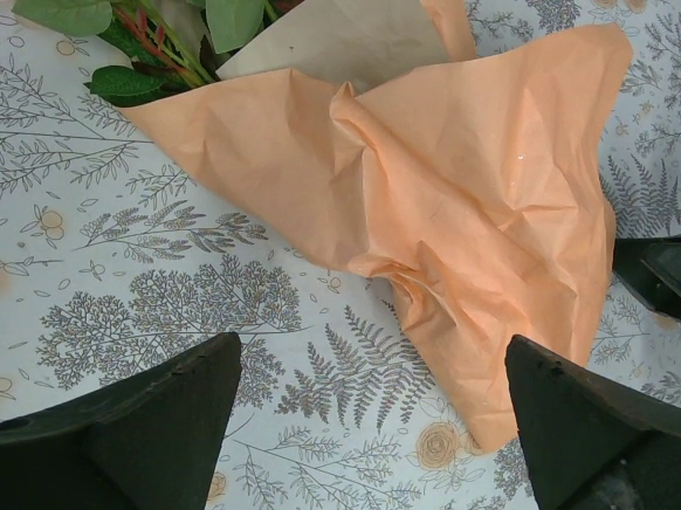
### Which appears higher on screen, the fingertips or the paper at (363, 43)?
the paper at (363, 43)

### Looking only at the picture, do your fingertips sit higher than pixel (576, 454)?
yes

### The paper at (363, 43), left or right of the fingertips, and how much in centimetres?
0.6 cm left

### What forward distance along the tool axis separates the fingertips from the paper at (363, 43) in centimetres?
approximately 16.6 cm

